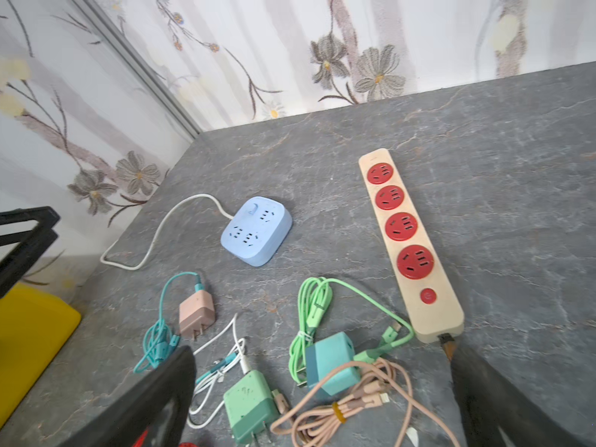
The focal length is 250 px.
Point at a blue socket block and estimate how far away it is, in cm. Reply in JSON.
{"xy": [257, 230], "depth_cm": 39.4}
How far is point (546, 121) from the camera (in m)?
0.334
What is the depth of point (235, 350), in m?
0.326
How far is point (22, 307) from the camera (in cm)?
41.5
